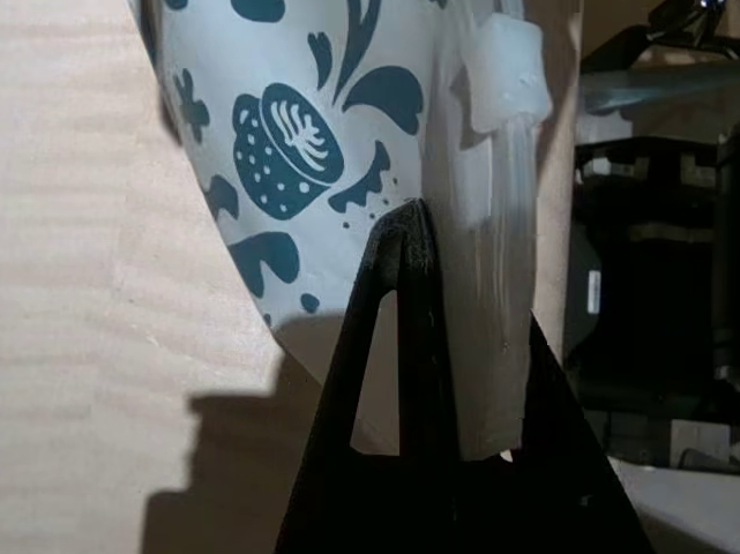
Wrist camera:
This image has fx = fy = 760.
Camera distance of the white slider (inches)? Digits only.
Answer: 3.2
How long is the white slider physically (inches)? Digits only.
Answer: 0.5
